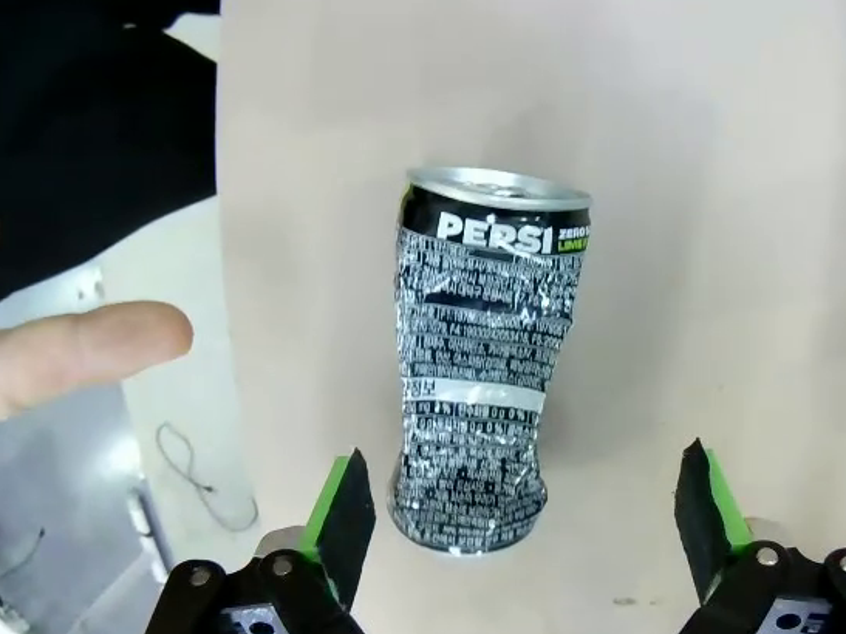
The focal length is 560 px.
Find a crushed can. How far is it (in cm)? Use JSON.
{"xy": [483, 365], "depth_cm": 14.0}
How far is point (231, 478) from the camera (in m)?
1.407
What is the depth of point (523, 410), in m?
0.148
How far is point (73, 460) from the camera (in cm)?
131.3
